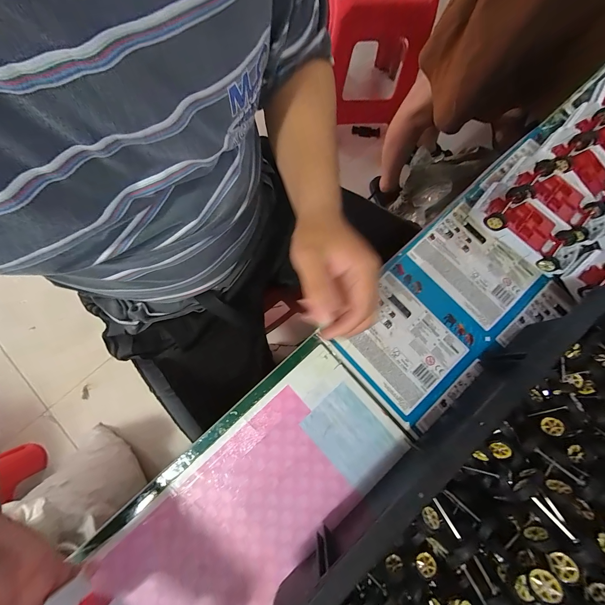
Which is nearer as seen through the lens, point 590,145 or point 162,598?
point 162,598

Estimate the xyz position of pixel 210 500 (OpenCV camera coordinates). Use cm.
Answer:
(-9.8, 21.2, 29.2)

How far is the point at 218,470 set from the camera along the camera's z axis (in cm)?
29.8

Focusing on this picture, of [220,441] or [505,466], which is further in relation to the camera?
[220,441]

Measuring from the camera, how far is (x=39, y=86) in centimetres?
14.7

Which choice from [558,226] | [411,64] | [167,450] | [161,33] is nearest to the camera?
[161,33]

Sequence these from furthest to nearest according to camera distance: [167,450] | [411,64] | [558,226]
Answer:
[167,450]
[411,64]
[558,226]

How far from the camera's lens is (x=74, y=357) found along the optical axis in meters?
1.066

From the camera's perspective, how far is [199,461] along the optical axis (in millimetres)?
299

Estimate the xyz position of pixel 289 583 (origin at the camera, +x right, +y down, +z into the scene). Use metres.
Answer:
(-0.012, 0.271, 0.264)

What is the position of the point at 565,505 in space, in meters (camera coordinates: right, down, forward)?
(0.209, 0.162, 0.218)

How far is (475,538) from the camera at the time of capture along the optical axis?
0.220 metres

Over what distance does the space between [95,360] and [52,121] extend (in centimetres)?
122.2

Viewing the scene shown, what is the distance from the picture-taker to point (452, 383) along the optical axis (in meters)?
0.320

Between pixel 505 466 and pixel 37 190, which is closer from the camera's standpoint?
pixel 37 190

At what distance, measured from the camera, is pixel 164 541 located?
28.4 centimetres

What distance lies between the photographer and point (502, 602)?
0.199 meters

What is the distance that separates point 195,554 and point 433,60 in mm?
922

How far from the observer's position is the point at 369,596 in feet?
0.816

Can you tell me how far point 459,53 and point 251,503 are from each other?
792 mm

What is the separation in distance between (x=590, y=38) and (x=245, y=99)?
593 millimetres

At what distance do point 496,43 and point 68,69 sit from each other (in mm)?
598

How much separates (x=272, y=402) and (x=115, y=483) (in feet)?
2.484
